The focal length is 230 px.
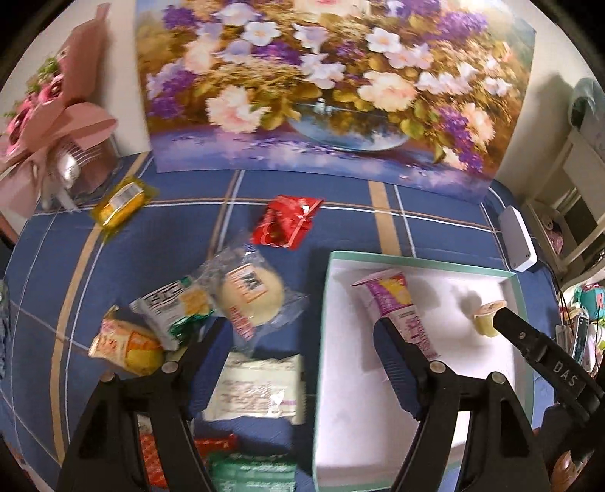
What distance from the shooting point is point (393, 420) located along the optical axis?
0.561ft

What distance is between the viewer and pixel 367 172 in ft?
1.057

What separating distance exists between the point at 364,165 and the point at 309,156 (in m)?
0.082

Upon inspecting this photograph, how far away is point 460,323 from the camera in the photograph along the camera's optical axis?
0.731 feet

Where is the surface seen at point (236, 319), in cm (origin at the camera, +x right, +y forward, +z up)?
(-5.3, 17.8, -4.8)

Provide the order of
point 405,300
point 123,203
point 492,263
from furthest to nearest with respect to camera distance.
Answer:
point 492,263 > point 123,203 > point 405,300

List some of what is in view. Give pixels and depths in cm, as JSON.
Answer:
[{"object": "blue cloth", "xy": [114, 265], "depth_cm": 23.4}, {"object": "tray", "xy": [416, 261], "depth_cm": 23.3}]

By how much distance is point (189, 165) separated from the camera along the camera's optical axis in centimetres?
31.8

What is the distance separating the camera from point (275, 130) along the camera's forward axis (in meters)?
0.279

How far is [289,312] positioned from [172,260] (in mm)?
154

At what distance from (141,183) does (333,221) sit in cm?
28.6

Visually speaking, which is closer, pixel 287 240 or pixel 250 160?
pixel 287 240

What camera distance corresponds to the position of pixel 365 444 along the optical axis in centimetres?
15.9

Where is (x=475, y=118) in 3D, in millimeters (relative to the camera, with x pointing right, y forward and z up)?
(259, 222, 210)

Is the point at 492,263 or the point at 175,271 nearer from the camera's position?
the point at 175,271

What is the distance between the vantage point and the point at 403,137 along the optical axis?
272 millimetres

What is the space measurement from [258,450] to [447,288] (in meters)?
0.276

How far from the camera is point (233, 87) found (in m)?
0.229
